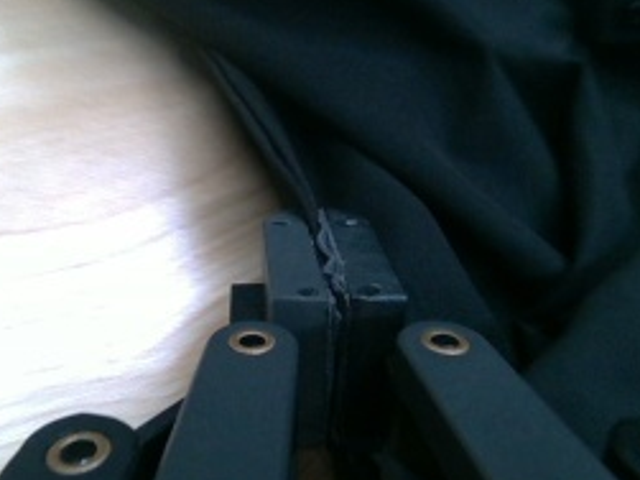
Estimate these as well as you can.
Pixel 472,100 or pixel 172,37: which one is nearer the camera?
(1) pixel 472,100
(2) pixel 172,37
2
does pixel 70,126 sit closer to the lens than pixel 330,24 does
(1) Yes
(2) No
1
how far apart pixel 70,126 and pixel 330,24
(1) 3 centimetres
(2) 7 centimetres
2
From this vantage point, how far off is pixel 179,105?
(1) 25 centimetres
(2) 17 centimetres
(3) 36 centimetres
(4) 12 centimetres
4
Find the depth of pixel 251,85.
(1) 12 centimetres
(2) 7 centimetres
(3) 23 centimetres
1
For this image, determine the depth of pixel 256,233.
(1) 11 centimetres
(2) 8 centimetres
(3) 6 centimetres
1
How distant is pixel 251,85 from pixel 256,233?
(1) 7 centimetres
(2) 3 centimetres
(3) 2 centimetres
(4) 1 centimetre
2
